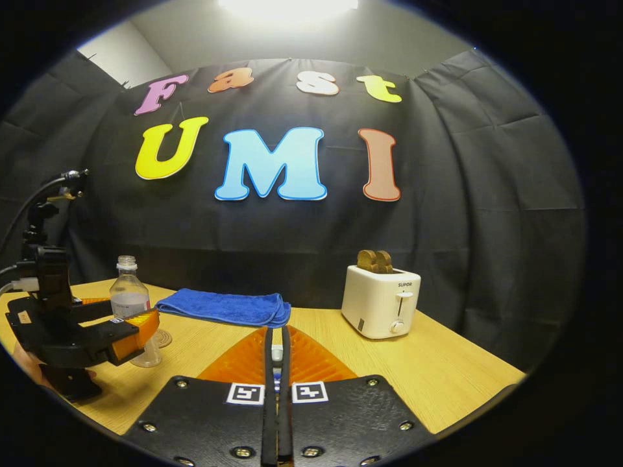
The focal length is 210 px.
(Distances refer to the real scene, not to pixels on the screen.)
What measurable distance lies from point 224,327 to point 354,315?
1.006ft

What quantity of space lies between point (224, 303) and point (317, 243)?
0.334 meters

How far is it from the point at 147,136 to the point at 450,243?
1273 millimetres

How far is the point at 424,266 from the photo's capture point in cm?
65.6

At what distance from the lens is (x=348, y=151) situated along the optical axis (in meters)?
0.667

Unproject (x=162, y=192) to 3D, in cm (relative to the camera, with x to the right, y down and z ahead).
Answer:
(-50.9, -16.8, 57.4)

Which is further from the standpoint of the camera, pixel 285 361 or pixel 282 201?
pixel 282 201

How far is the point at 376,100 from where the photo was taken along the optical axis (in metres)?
0.716

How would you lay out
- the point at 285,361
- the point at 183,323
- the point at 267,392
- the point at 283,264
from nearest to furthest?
1. the point at 267,392
2. the point at 285,361
3. the point at 183,323
4. the point at 283,264

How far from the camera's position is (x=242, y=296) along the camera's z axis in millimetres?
573

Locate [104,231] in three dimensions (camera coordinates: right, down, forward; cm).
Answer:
(-82.1, -1.6, 51.9)

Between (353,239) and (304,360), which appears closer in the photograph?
(304,360)

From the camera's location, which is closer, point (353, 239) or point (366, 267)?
point (366, 267)

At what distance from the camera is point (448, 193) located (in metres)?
0.654

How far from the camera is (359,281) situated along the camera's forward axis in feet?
1.551

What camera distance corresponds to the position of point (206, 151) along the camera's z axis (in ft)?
2.005

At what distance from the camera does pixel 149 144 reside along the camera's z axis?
56.9cm

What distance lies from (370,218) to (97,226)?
1.072 m

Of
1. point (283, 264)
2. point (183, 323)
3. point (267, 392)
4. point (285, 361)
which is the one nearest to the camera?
point (267, 392)

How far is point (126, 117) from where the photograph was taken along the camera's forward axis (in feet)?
1.831

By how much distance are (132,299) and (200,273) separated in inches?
17.47

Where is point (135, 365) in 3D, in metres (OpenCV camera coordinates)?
(-0.256, 0.236, 0.165)

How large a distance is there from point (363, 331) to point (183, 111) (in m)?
1.099
